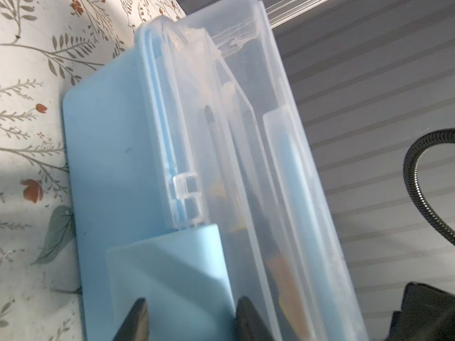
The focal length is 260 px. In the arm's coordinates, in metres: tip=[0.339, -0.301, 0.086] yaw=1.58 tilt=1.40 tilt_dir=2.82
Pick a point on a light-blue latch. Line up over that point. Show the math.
Light-blue latch: pixel (182, 266)
Where the gripper would land: (189, 315)
Error right in the picture ≈ -0.011 m
Error up in the picture ≈ 0.012 m
Picture right, in the arm's axes = (cos(yaw), sin(yaw)) = (cos(1.58), sin(1.58)) = (-0.009, 1.000)
Picture up, in the arm's axes = (-sin(yaw), cos(yaw)) = (-1.000, -0.009)
Move = error right · picture right + error up · picture up = -0.011 · (-0.009, 1.000) + 0.012 · (-1.000, -0.009) = (-0.012, -0.011) m
Target = tip + move = (0.339, -0.301) + (-0.012, -0.011) = (0.327, -0.312) m
Distance to move = √((-0.012)² + (-0.011)²) = 0.016 m
Lined up before moving (within 0.02 m)? 0.016 < 0.02, so yes
